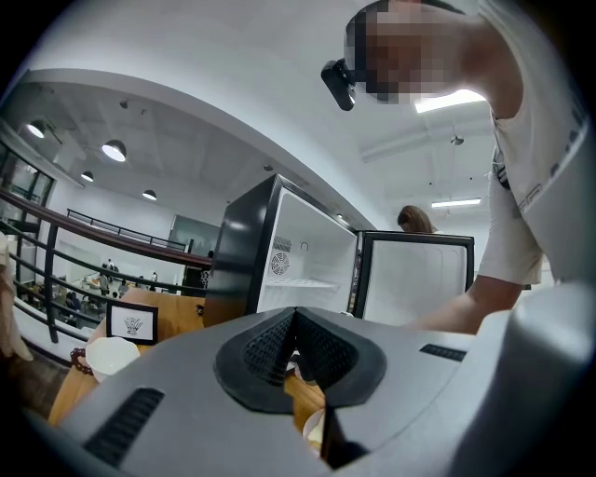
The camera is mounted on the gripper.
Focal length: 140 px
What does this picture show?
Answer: A fisheye view past a gripper shows a small open fridge on a wooden surface, with a person in a light top leaning in at the right and a railing overlooking a lower floor at the left.
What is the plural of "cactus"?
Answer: The plural of "cactus" is "cacti" or "cactuses".
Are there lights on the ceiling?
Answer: Yes, there are several lights on the ceiling.
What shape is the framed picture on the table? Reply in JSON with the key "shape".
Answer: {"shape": "rectangular"}
Taking depth into account, what's the distance between the open fridge located at [306, 251] and the surface at [244, 319], in feet?
Answer: Roughly 1.8 ft.
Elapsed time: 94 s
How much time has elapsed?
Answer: 94 seconds have elapsed.
